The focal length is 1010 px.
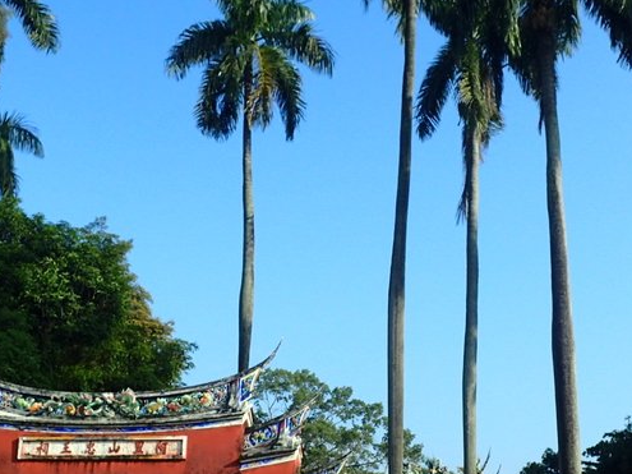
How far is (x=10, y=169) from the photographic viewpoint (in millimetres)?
37405

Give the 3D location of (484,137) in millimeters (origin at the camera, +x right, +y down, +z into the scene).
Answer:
(4457, -2605, 26966)

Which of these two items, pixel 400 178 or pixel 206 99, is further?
pixel 206 99

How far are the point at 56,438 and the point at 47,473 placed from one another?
621mm

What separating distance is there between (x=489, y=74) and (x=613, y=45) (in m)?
3.53

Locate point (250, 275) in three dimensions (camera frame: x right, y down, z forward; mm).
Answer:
(-1706, 1019, 26441)

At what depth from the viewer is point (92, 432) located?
17627 millimetres

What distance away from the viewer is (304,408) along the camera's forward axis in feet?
58.5

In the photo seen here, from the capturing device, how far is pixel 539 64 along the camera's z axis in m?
21.1

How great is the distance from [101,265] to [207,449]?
10249 mm

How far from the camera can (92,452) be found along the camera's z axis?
17.5 m

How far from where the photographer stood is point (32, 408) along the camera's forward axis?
17979mm

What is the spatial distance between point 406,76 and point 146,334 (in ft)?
34.5

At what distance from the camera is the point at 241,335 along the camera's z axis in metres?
25.8

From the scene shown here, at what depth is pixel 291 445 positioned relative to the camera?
674 inches

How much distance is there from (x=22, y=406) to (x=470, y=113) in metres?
12.7

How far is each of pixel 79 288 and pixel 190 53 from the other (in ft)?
24.1

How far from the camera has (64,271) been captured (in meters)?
25.8

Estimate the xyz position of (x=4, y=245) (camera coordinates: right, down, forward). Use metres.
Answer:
(-8.07, 0.25, 26.24)
